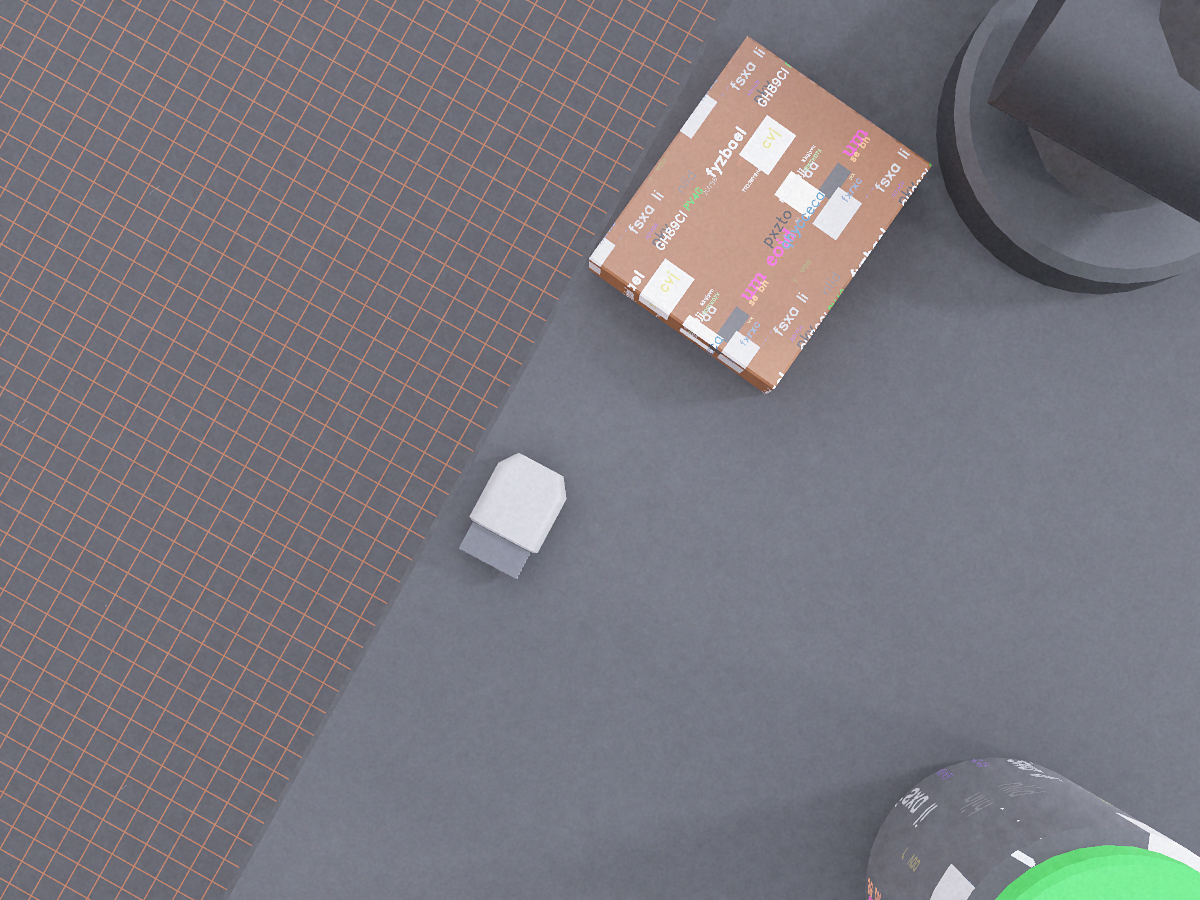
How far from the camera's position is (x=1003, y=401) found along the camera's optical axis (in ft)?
1.80

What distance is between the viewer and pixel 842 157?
524 mm

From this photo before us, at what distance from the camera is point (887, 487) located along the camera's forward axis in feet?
1.79

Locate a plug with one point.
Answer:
(514, 514)

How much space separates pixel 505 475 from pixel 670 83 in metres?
0.85

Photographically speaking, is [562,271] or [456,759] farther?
[562,271]

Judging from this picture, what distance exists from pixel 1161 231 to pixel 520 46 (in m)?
0.89

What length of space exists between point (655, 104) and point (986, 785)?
916 mm

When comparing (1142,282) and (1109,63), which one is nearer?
(1109,63)

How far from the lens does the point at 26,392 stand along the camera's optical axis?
51.89 inches

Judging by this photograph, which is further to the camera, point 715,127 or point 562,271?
point 562,271

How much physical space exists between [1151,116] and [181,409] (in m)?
1.02

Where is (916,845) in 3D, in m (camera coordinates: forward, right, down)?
(0.489, 0.094, 0.117)

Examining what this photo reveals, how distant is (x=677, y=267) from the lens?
523 mm

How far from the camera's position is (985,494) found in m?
0.55

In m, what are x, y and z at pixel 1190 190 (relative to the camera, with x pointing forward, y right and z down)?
(0.435, 0.156, -0.069)

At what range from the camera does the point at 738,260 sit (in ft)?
1.72

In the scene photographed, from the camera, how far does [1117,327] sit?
1.799 feet
